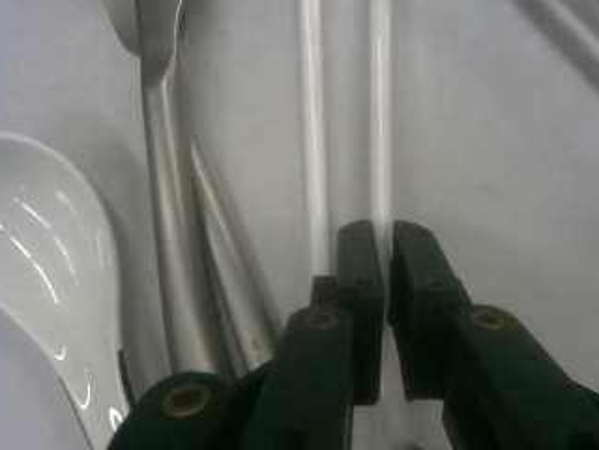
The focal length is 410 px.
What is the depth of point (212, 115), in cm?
12.8
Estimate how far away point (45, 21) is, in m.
0.133
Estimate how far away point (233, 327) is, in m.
0.120
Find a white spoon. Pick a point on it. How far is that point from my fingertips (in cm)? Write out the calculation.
Where the fingertips would meet: at (378, 249), depth ≈ 11.2 cm
White spoon: at (30, 233), depth ≈ 11.3 cm
Forward = object depth − fingertip depth = 11.3 − 11.2 = 0.1 cm
Right of the fingertips ≈ -9.7 cm
Down from the fingertips ≈ -0.4 cm
Distance = √(forward² + right² + down²) = √(0.1² + (-9.7)² + (-0.4)²) = 9.7 cm
